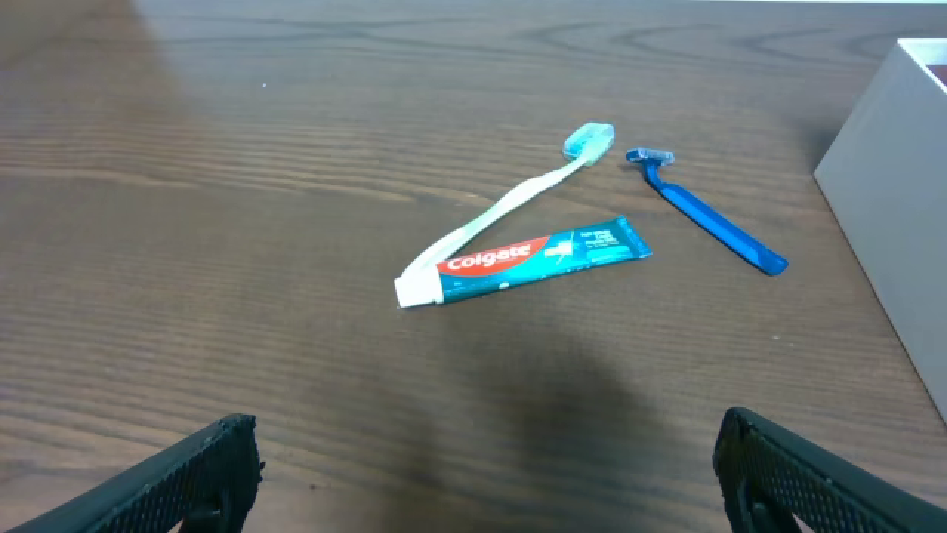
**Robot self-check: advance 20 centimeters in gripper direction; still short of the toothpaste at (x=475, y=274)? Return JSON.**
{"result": false}

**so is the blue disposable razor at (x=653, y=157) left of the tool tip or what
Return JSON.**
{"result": false}

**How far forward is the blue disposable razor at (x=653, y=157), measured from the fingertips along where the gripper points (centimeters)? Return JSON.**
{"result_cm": 24.7}

